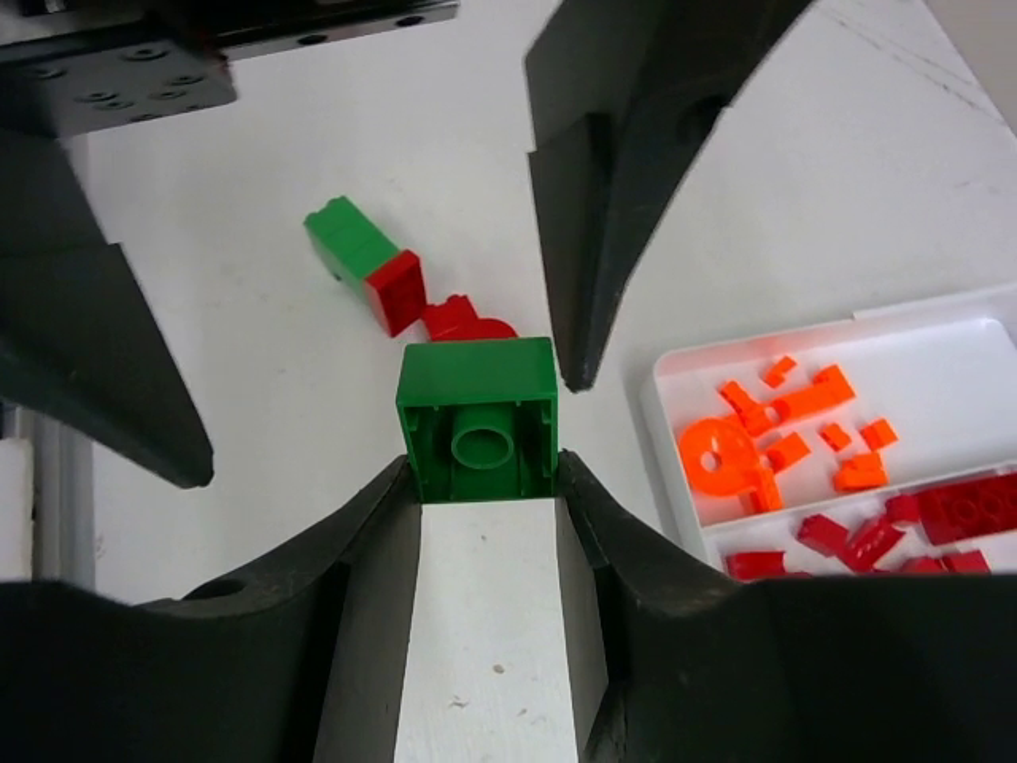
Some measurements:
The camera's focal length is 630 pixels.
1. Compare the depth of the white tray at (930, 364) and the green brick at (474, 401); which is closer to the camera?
the green brick
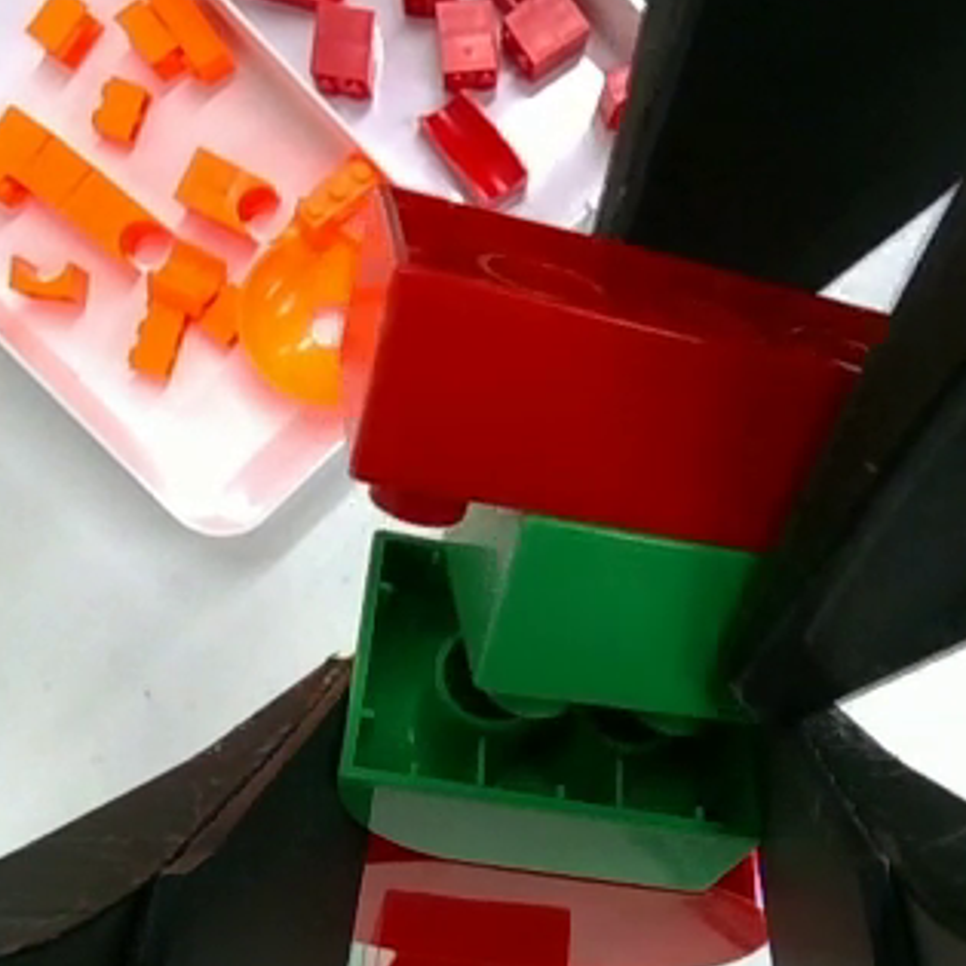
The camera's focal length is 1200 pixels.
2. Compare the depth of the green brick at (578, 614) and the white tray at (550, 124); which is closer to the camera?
the green brick
